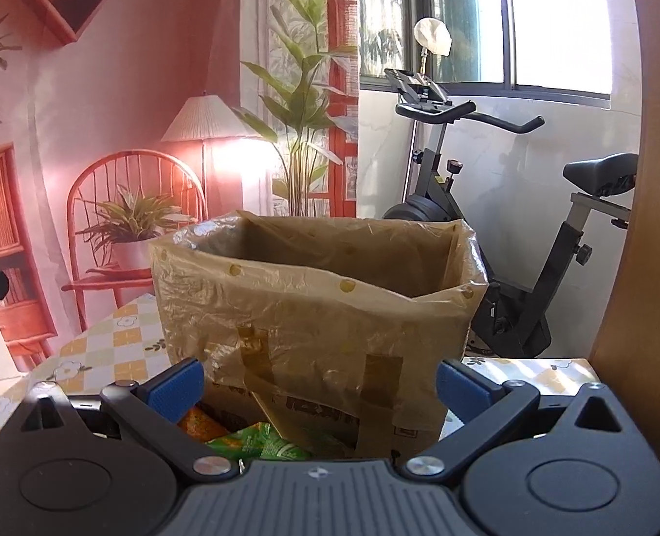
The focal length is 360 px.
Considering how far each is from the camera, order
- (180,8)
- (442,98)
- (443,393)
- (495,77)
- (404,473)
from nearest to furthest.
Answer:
(404,473) < (443,393) < (180,8) < (442,98) < (495,77)

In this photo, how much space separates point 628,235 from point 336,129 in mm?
873

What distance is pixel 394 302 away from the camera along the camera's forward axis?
0.241 metres

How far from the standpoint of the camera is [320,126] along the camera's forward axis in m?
1.043

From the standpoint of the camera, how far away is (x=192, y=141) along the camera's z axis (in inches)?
34.70

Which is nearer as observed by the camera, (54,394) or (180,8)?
(54,394)

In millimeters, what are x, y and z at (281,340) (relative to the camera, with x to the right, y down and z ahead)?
(-40, 59, 290)

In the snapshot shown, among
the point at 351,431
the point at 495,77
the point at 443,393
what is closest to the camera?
the point at 443,393

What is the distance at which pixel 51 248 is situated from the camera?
0.778 metres

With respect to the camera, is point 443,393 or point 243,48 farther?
point 243,48

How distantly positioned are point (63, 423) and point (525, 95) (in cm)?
150.1

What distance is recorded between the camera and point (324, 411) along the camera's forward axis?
306 mm

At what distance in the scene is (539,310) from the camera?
914 mm

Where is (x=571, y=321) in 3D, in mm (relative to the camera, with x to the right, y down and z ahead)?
(839, 183, 1051)

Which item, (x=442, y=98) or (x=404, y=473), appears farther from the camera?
(x=442, y=98)

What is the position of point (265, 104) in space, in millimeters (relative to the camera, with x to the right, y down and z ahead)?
(-180, -460, 940)

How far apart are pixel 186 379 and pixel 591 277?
48.62 inches

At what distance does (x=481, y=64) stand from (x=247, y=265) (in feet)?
5.222

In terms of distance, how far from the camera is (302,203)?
1110 millimetres

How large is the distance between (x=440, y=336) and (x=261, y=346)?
148 millimetres

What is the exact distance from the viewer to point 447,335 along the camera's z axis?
0.790 feet

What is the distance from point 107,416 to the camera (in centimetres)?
7.2

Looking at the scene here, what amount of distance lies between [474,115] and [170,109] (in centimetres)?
102.1
